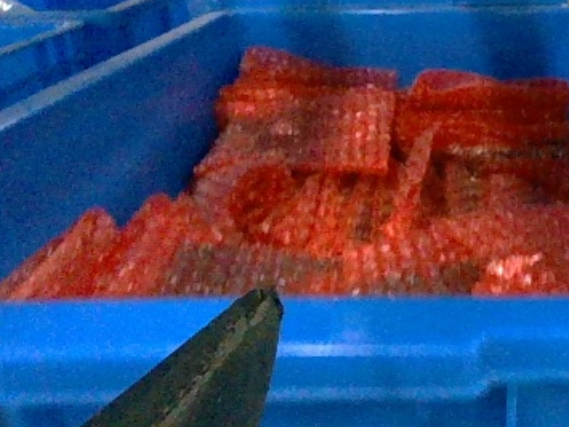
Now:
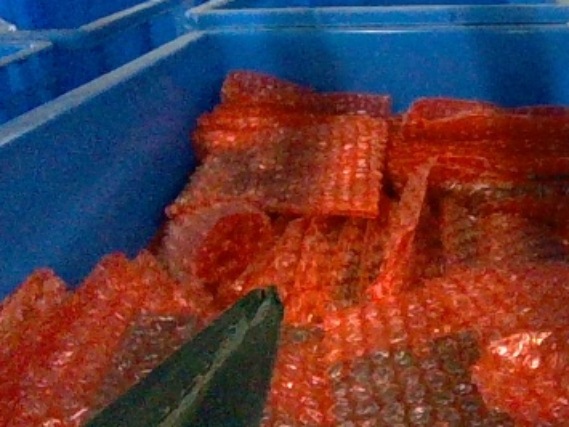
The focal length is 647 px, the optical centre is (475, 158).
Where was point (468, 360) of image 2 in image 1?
[470, 280]
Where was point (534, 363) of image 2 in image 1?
[527, 279]
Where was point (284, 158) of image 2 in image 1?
[300, 124]
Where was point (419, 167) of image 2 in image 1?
[424, 132]
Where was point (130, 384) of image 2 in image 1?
[182, 293]
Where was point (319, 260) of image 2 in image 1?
[336, 209]
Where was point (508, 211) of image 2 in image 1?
[506, 172]
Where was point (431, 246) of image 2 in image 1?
[436, 201]
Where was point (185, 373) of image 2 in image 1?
on the gripper
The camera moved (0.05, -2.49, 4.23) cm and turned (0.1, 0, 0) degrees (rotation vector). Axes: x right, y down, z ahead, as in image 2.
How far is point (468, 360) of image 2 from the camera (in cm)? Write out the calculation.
Match in image 1: (470, 280)
Lens distortion: small
Without the rotation = (470, 280) rotated by (-0.1, 0, 0) degrees = (470, 281)
Disparity in y = 281 - 360 = -79 px
Pixels from centre = 281 - 158 = 123 px
Depth = (focal length · move down - pixels from centre · move ahead) / disparity = (647 · (-2.49) - 123 · 4.23) / (-79) = (-1611.03 - 520.29) / (-79) = -2131.32 / (-79) = 27.0 cm
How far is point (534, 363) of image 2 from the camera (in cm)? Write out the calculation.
Match in image 1: (527, 279)
Lens distortion: small
Without the rotation = (527, 279) rotated by (-0.1, 0, 0) degrees = (527, 280)
Disparity in y = 280 - 363 = -83 px
Pixels from centre = 280 - 158 = 122 px
Depth = (focal length · move down - pixels from centre · move ahead) / disparity = (647 · (-2.49) - 122 · 4.23) / (-83) = (-1611.03 - 516.06) / (-83) = -2127.09 / (-83) = 25.6 cm
